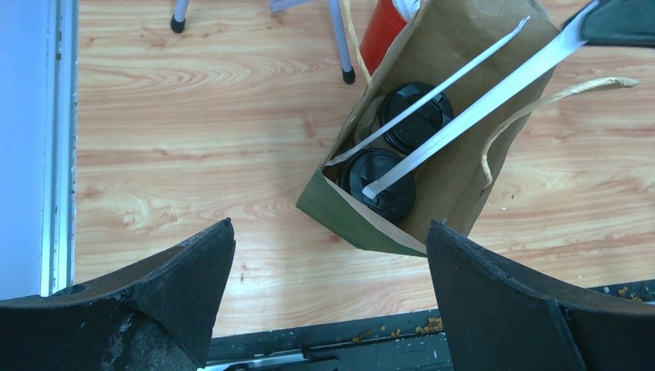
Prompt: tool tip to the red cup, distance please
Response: 34.7 cm

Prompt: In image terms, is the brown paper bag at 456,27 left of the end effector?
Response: no

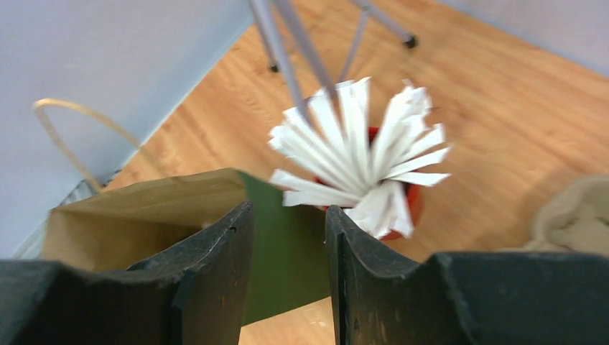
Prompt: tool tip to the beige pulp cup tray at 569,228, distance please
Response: 35.5 cm

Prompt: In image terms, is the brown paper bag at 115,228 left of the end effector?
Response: yes

